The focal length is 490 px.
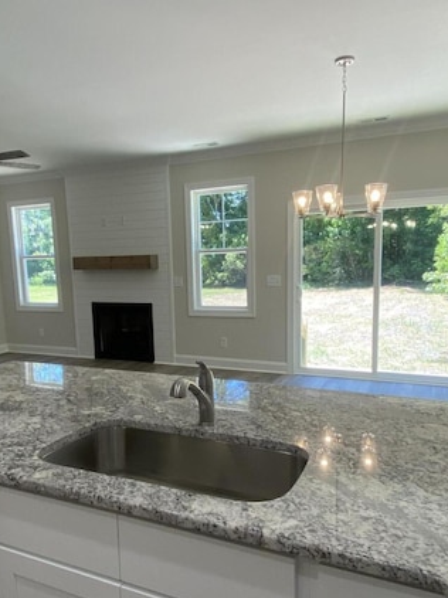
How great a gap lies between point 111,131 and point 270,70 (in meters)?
2.01

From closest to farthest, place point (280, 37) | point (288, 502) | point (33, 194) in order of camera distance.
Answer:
point (288, 502) → point (280, 37) → point (33, 194)

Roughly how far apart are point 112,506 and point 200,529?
219 millimetres

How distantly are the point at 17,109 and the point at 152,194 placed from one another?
2.51m

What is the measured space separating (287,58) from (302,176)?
2408mm

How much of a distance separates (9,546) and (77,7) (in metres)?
2.58

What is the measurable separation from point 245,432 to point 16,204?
693 centimetres

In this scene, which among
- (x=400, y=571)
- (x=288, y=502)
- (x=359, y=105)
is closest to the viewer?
(x=400, y=571)

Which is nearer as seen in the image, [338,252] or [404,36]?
[404,36]

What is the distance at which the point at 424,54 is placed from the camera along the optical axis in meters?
3.48

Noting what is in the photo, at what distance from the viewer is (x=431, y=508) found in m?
1.05

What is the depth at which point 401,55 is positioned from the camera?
3490mm

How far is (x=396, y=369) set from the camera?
5.59 meters

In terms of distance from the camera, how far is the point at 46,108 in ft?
13.7

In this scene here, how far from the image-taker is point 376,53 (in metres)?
3.42

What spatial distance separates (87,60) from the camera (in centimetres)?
329

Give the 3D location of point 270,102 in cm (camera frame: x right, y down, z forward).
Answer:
(37, -165, 439)

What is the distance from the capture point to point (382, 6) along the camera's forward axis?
110 inches

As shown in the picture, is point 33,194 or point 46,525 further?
point 33,194

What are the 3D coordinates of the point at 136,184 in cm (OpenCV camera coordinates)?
(-118, -148, 661)

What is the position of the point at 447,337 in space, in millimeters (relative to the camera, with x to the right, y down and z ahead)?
(2344, 447, 5404)

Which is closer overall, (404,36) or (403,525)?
(403,525)

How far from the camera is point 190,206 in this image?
6373 mm
